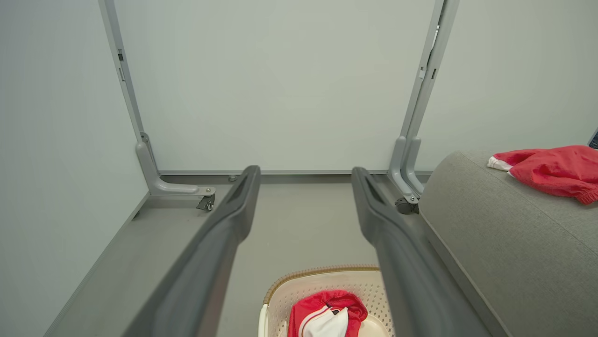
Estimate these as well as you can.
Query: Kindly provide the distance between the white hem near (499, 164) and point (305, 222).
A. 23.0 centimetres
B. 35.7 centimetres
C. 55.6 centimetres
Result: C
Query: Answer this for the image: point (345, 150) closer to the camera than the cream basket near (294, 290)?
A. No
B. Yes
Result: A
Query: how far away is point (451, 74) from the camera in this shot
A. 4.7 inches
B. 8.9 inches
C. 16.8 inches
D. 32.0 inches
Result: D
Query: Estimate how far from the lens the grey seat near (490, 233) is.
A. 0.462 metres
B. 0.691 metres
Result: A
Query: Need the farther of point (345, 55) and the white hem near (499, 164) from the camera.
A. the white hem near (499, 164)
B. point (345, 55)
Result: B
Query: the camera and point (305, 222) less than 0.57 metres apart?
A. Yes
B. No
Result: B
